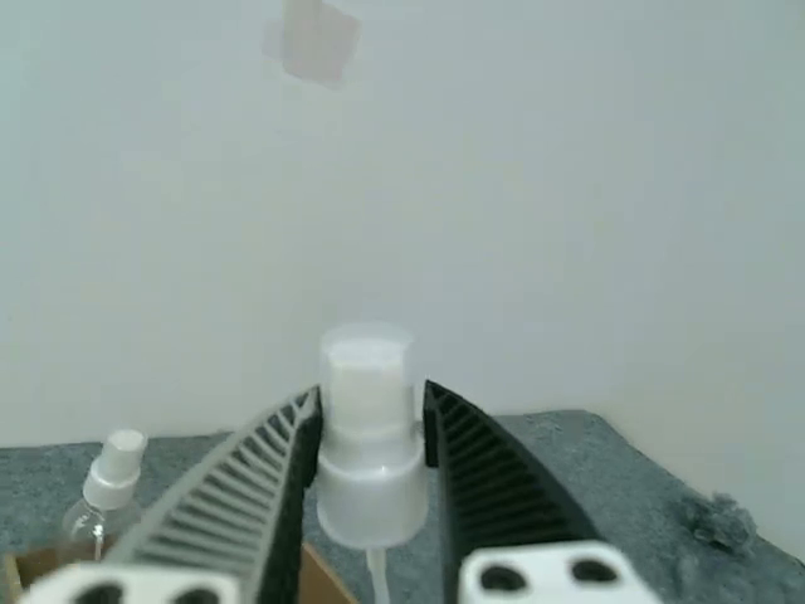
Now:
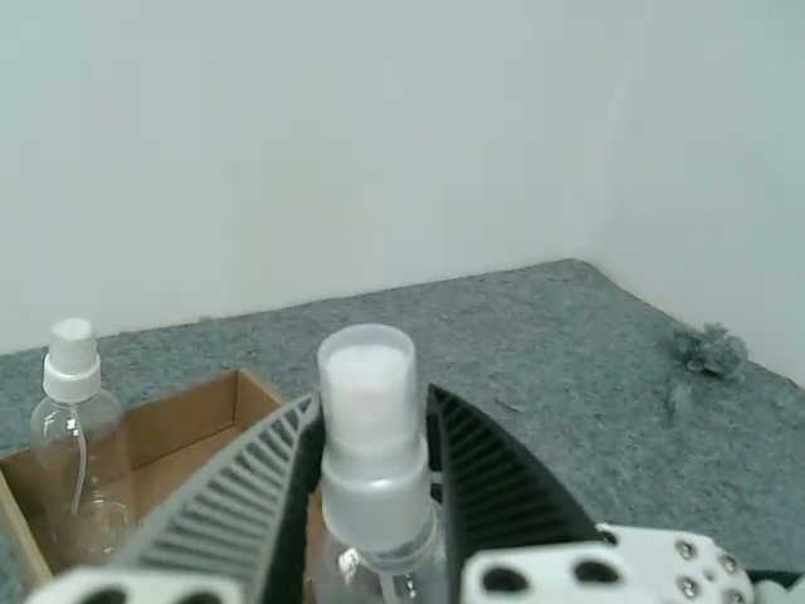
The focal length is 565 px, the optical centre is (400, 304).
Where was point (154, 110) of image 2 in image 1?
[216, 240]
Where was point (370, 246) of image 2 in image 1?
hidden
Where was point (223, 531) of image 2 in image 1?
on the gripper
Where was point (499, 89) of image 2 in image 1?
[522, 248]
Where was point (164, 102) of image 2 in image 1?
[226, 234]
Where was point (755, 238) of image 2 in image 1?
[761, 410]
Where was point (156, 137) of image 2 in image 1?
[213, 263]
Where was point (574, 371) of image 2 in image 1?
hidden
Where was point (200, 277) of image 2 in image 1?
[226, 391]
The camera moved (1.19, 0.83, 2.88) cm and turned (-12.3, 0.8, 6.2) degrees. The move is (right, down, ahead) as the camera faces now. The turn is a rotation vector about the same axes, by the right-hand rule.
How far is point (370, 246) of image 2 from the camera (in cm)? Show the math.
Same point in image 1: hidden, so can't triangulate
Estimated depth ≈ 61.0 cm
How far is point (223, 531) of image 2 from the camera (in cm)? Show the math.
Same point in image 1: it moves with the camera, so can't triangulate
Estimated depth ≈ 8.2 cm
